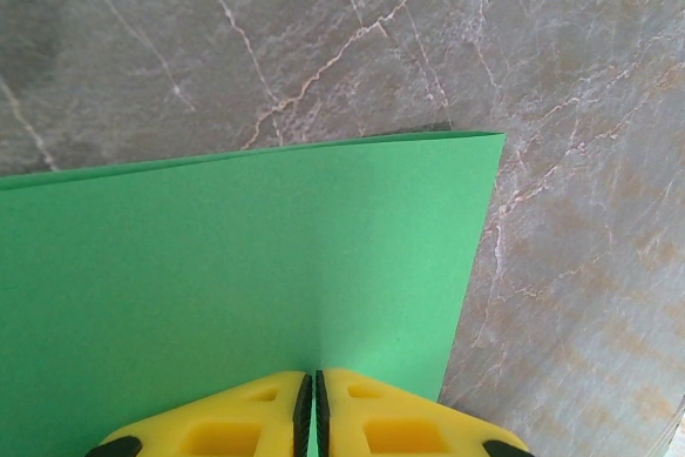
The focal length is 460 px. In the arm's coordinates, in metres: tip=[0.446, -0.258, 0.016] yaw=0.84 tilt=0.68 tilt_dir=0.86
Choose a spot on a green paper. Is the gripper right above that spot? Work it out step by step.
Green paper: at (110, 298)
Spot straight below the gripper: (308, 386)
Gap right in the image ≈ -0.033 m
Gap up in the image ≈ 0.036 m
Image right, in the arm's axes = (cos(yaw), sin(yaw)) = (cos(0.84), sin(0.84)) = (0.667, 0.745)
Image up, in the arm's axes = (-sin(yaw), cos(yaw)) = (-0.745, 0.667)
Move = gap right × image right + gap up × image up = -0.033 × (0.667, 0.745) + 0.036 × (-0.745, 0.667) = (-0.049, -0.001) m
Goal = tip + move = (0.446, -0.258) + (-0.049, -0.001) = (0.397, -0.259) m
Length of the move = √((-0.049)² + (-0.001)²) = 0.049 m
Lined up (within 0.02 m)? 0.049 ≥ 0.02, so no
